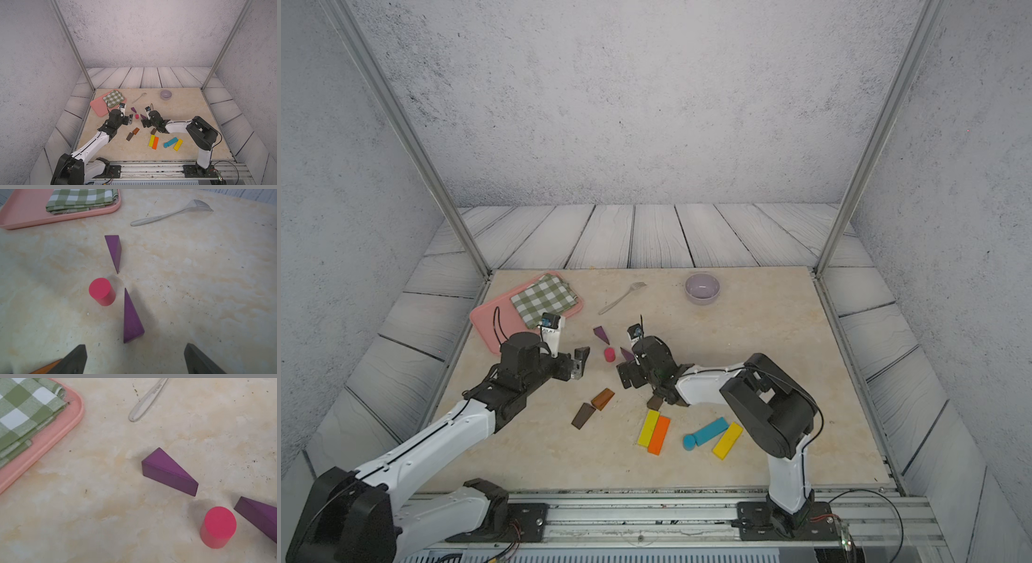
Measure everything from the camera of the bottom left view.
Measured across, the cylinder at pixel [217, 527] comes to 0.028 metres.
